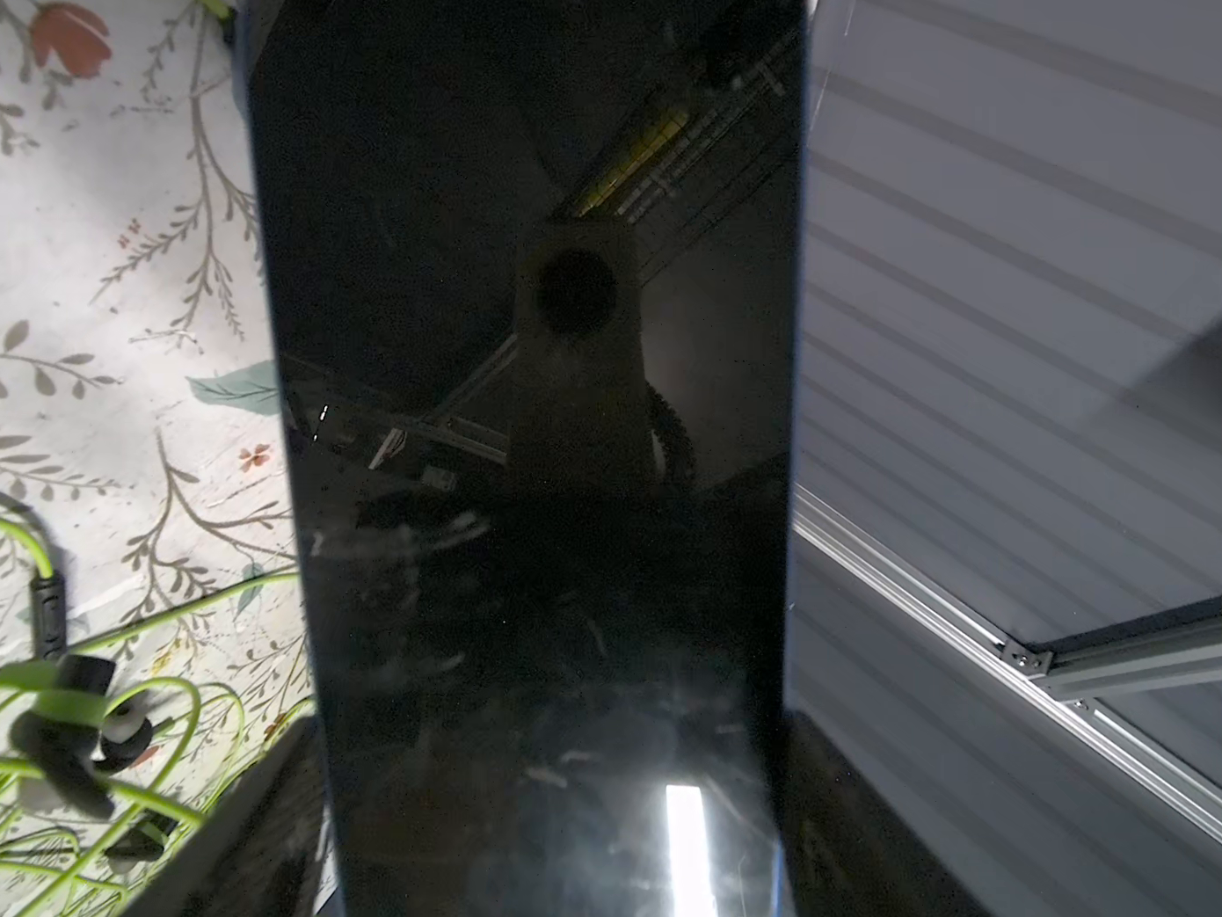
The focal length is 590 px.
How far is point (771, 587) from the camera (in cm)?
7.7
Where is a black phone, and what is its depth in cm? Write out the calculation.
Pixel: (560, 399)
Edges: (284, 422), (792, 422)
Span in the image = 792 - 284 = 508 px
Real span ≈ 6.4 cm
Distance from the camera = focal length × real span / span in the image = 590 × 6.4 / 508 = 7.4 cm
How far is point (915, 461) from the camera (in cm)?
58.9
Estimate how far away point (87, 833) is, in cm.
22.6
